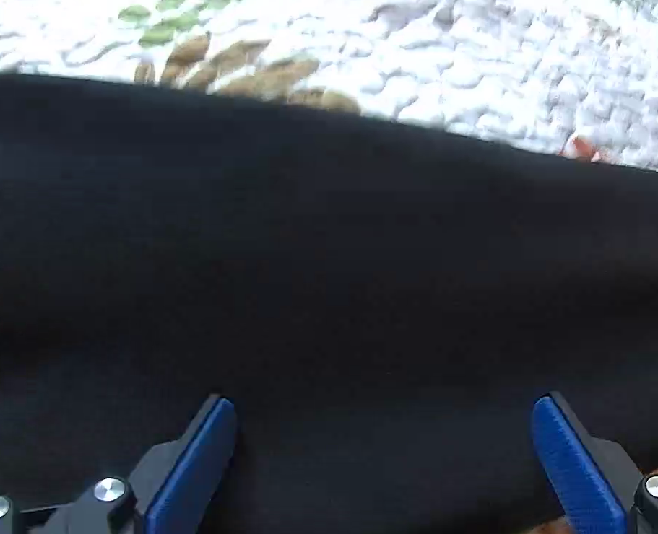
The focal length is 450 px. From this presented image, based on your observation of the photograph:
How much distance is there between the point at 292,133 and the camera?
14.9 cm

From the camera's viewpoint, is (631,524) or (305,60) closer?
(631,524)

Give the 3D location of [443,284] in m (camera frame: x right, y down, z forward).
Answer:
(0.036, 0.006, 0.138)

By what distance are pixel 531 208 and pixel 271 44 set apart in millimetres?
154

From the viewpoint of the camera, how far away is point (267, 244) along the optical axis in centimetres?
13.4

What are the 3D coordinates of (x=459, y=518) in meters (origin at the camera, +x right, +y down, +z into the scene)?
(0.037, 0.075, 0.112)

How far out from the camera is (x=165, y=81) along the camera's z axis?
0.615 ft

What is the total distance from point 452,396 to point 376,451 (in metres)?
0.03

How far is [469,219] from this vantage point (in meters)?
0.15

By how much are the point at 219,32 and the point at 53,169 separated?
12.7 centimetres

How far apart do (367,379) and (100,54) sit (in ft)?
0.67

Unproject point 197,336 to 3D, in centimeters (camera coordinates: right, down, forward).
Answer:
(-3.8, 2.0, 12.4)

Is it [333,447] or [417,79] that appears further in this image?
[417,79]

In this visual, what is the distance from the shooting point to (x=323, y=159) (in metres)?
0.15

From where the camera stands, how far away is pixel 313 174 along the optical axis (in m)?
0.14

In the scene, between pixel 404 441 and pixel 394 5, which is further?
pixel 394 5

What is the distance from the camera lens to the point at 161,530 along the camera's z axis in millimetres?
66

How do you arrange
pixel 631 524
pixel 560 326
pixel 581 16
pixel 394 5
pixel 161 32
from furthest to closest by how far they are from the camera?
1. pixel 581 16
2. pixel 394 5
3. pixel 161 32
4. pixel 560 326
5. pixel 631 524

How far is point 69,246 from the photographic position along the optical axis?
0.398ft

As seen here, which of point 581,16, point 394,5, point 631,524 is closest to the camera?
point 631,524

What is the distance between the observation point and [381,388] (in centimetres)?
12.6

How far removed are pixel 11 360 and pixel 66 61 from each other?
15.6cm

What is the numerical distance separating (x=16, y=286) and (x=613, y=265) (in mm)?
212
